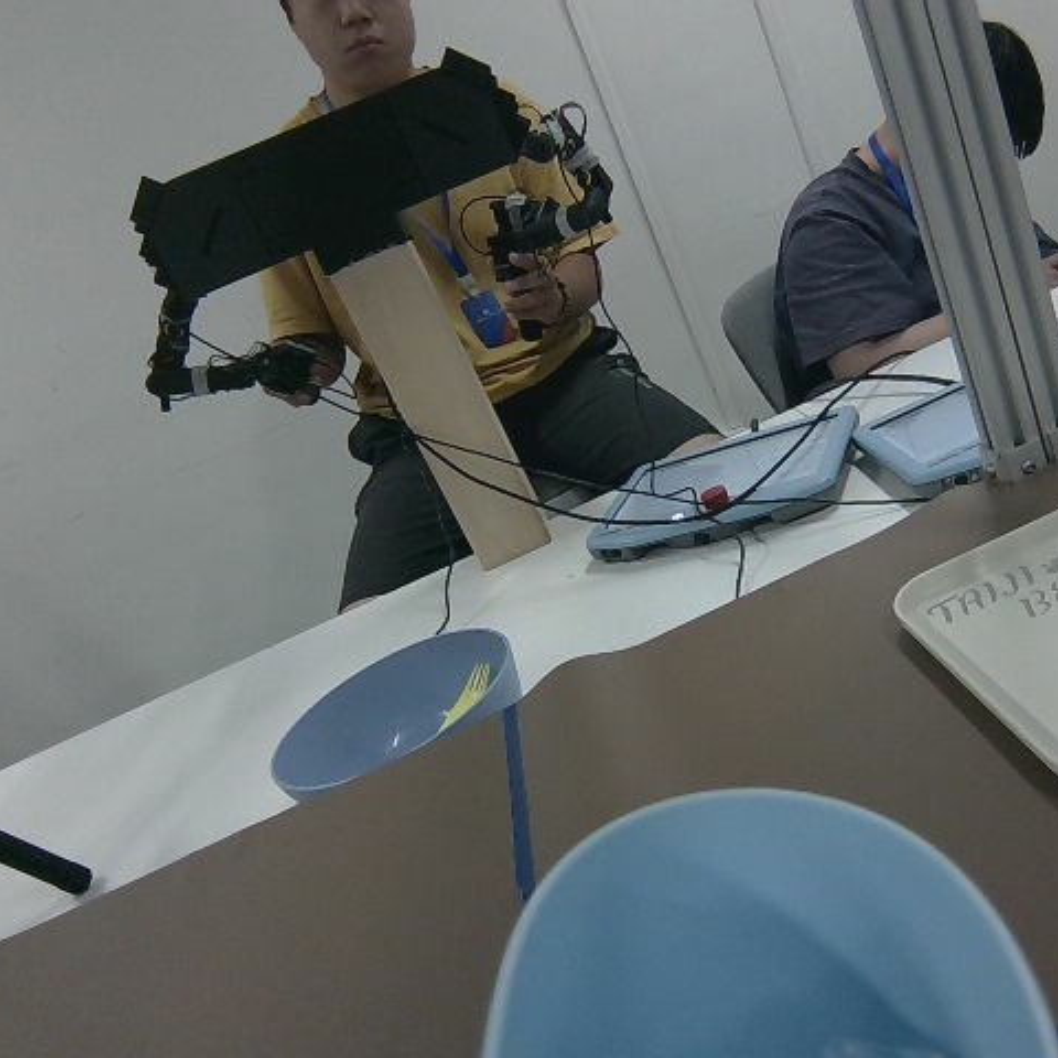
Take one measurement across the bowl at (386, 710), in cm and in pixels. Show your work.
Physical span: about 19.4 cm
Edge pixels: (272, 764), (509, 652)
Apparent span = sqrt((509 - 272)^2 + (764 - 652)^2) = 262 px
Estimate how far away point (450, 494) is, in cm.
124.3
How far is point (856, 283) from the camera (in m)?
1.52
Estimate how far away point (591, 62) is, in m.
2.33
